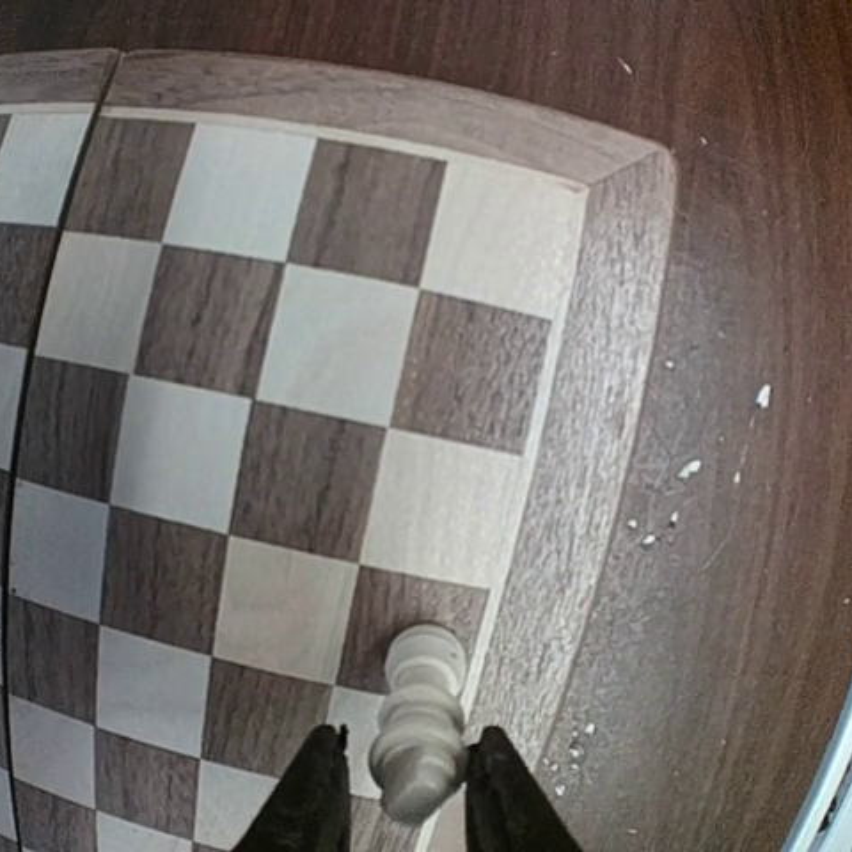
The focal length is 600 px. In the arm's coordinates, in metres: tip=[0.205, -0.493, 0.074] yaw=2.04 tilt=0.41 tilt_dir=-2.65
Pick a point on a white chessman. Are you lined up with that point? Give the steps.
White chessman: pixel (421, 712)
Going straight down, the gripper lands at: (407, 752)
Gap right in the image ≈ 0.002 m
Gap up in the image ≈ 0.007 m
Image right, in the arm's axes = (cos(yaw), sin(yaw)) = (cos(2.04), sin(2.04)) = (-0.452, 0.892)
Image up, in the arm's axes = (-sin(yaw), cos(yaw)) = (-0.892, -0.452)
Move = gap right · image right + gap up · image up = 0.002 · (-0.452, 0.892) + 0.007 · (-0.892, -0.452) = (-0.007, -0.001) m
Goal = tip + move = (0.205, -0.493) + (-0.007, -0.001) = (0.198, -0.494) m
Length of the move = √((-0.007)² + (-0.001)²) = 0.007 m
Lined up (within 0.02 m)? 0.007 < 0.02, so yes
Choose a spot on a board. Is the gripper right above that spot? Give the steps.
Board: pixel (599, 446)
Going straight down, the gripper lands at: (407, 752)
Gap right in the image ≈ 0.042 m
Gap up in the image ≈ 0.052 m
Image right, in the arm's axes = (cos(yaw), sin(yaw)) = (cos(2.04), sin(2.04)) = (-0.452, 0.892)
Image up, in the arm's axes = (-sin(yaw), cos(yaw)) = (-0.892, -0.452)
Move = gap right · image right + gap up · image up = 0.042 · (-0.452, 0.892) + 0.052 · (-0.892, -0.452) = (-0.065, 0.014) m
Goal = tip + move = (0.205, -0.493) + (-0.065, 0.014) = (0.140, -0.479) m
Length of the move = √((-0.065)² + 0.014²) = 0.066 m
Lined up (within 0.02 m)? 0.066 ≥ 0.02, so no
